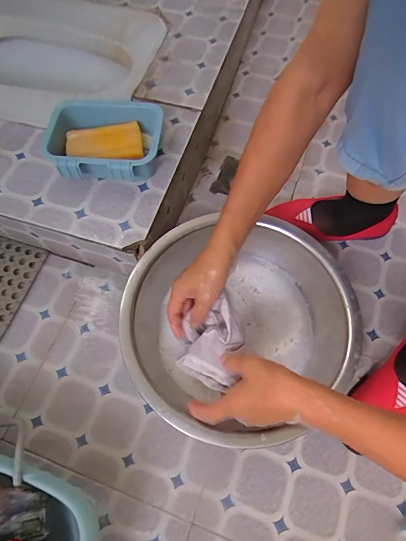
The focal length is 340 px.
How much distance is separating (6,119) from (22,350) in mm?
421

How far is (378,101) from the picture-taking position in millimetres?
279

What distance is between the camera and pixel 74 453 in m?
0.482

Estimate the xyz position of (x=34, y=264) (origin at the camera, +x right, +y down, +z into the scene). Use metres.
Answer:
(-0.300, -0.011, 0.599)

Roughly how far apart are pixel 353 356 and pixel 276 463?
188 millimetres

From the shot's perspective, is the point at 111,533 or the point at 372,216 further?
the point at 372,216

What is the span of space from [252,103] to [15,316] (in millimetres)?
632

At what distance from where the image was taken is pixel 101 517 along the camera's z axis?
0.446 meters

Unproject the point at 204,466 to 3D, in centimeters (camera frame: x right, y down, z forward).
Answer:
(0.2, 27.9, 47.6)

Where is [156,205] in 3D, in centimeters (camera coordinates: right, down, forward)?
(-7.2, -10.1, 52.0)

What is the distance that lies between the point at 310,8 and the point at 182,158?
61.3 centimetres

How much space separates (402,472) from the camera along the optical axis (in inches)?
11.07

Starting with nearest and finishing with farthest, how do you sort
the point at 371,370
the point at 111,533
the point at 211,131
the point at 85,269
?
the point at 111,533
the point at 371,370
the point at 85,269
the point at 211,131

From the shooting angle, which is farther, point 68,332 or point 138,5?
point 138,5

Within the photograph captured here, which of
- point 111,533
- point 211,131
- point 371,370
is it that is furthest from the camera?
point 211,131

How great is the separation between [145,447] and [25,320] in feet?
0.932

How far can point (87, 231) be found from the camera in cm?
50.4

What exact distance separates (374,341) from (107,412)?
1.430ft

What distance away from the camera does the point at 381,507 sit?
0.452m

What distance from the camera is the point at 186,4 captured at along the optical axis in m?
0.701

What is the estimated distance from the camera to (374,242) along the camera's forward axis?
1.994 ft

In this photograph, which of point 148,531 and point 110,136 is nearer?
point 148,531

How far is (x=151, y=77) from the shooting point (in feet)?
2.081
